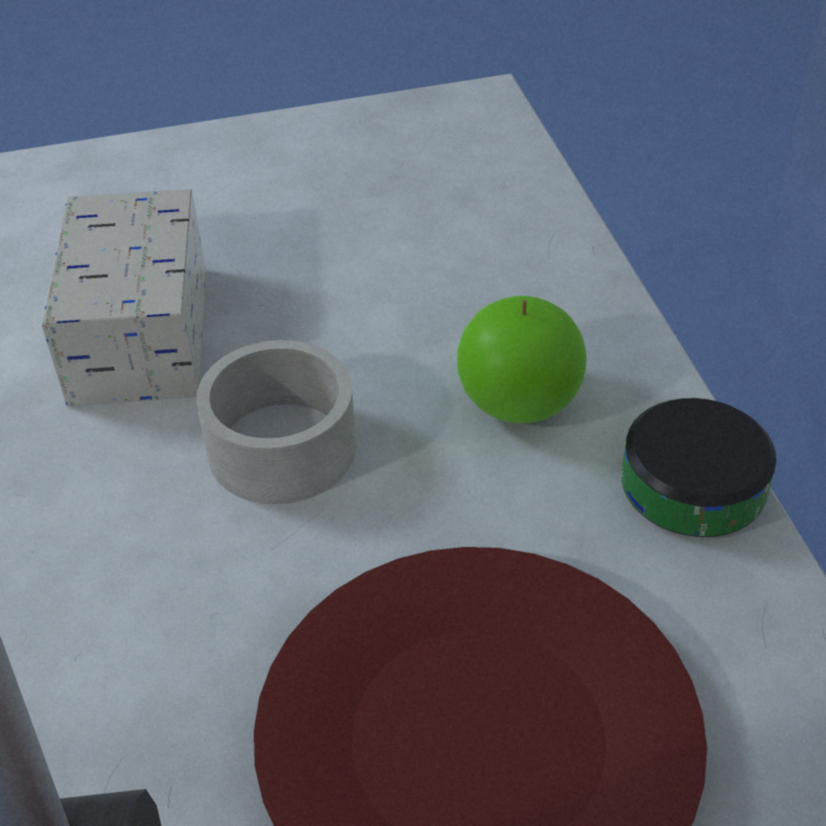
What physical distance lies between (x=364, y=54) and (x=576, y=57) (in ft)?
1.618

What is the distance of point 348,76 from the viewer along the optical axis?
9.295ft

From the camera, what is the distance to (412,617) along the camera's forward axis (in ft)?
2.165

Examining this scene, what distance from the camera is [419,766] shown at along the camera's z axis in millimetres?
603

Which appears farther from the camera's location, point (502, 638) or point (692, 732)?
point (502, 638)

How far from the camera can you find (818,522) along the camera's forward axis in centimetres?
132.5

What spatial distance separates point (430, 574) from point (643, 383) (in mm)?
213

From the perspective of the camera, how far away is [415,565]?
0.676 m

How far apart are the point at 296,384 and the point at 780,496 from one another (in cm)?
80.0

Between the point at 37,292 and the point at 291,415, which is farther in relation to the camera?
the point at 37,292

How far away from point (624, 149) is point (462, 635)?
6.866 ft

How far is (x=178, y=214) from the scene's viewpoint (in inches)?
32.23

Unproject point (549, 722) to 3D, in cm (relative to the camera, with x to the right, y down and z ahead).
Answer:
(6.8, 15.4, 61.9)

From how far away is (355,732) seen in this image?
61.7 centimetres

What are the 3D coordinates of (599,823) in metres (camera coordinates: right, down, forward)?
(0.086, 0.191, 0.576)

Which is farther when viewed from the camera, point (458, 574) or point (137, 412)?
point (137, 412)

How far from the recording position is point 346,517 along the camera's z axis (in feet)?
2.368
